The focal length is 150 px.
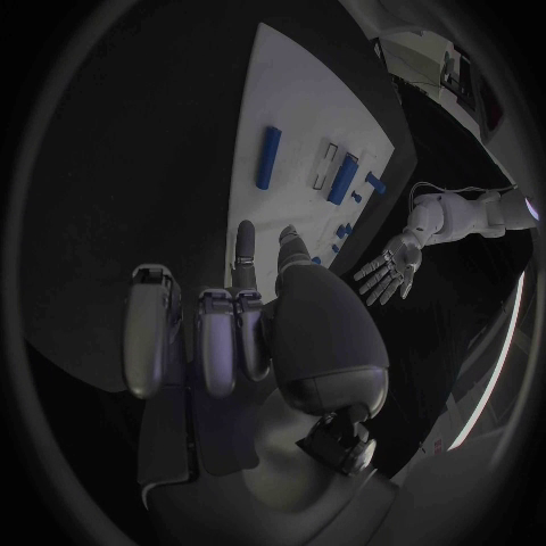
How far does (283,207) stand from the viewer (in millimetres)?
201

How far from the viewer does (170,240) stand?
0.449ft

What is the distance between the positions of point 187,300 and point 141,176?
158mm

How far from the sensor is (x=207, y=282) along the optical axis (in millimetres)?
213

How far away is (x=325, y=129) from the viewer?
0.148m

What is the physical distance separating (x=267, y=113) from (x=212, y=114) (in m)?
0.049

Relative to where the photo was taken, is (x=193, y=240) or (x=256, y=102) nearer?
(x=256, y=102)

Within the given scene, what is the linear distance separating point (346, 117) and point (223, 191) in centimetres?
17.9

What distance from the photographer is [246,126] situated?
0.108 metres

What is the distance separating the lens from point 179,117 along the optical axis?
7.8cm

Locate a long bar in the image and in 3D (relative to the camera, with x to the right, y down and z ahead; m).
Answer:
(270, 157), at (0.001, -0.085, 0.127)

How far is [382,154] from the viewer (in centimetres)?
24.5

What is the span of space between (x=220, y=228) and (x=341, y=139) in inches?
7.59

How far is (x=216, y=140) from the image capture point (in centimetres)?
10.7

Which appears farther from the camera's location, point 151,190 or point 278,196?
point 278,196

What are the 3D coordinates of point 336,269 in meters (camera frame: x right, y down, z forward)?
(0.260, -0.009, 0.559)

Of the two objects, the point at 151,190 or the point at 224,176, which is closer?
the point at 151,190

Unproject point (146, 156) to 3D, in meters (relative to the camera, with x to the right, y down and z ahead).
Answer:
(-0.092, -0.070, 0.080)
